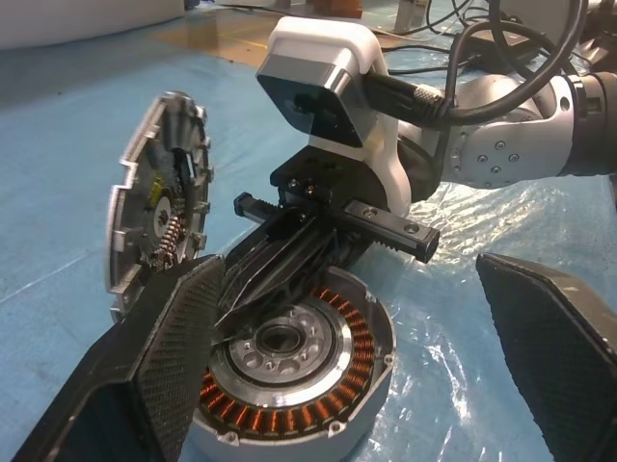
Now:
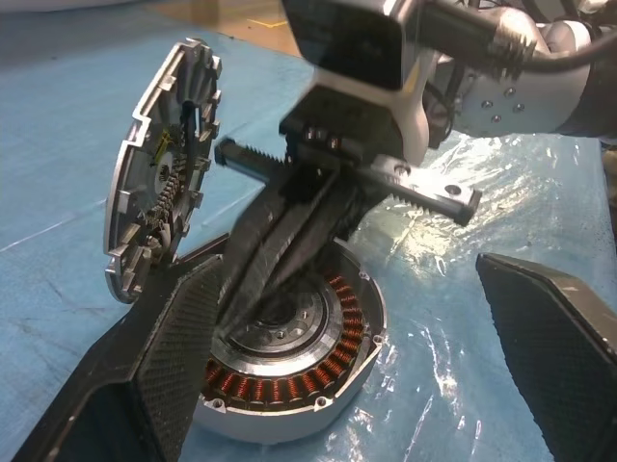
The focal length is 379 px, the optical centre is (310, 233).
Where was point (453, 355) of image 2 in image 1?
[470, 382]
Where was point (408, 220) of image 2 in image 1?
hidden
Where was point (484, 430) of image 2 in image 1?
[506, 460]
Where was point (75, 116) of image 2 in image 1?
[82, 151]
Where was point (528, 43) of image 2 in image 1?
moved
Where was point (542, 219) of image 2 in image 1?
[550, 233]
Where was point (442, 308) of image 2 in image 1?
[455, 332]
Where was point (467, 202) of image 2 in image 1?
moved
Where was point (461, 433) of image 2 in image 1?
out of view
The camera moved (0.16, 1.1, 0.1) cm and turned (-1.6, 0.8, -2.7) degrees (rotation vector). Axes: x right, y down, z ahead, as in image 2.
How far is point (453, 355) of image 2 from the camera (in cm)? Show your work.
Same point in image 1: (470, 382)
Lens distortion: small
With the camera's turn undone = (470, 382) rotated by (1.6, -0.8, 2.7) degrees = (455, 376)
Disparity in y = 376 - 355 = 21 px
Pixels from centre = 376 - 233 = 143 px
Depth = (focal length * move down - pixels from centre * move ahead) / disparity = (379 * 1.1 - 143 * 0.1) / 21 = (416.9 - 14.3) / 21 = 402.6 / 21 = 19.2 cm
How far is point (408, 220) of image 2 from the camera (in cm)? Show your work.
Same point in image 1: hidden, so can't triangulate
Estimated depth: about 26.2 cm
